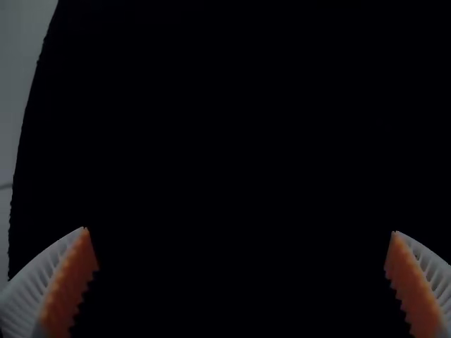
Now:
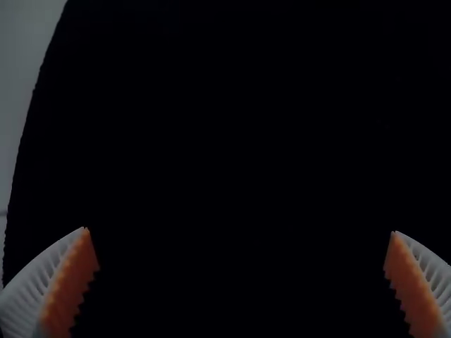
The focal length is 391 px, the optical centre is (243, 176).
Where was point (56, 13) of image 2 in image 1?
out of view
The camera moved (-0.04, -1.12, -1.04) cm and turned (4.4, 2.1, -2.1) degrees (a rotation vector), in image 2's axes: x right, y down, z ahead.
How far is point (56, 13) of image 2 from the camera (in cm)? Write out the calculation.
Match in image 1: out of view, so can't triangulate
Depth ≈ 43.7 cm
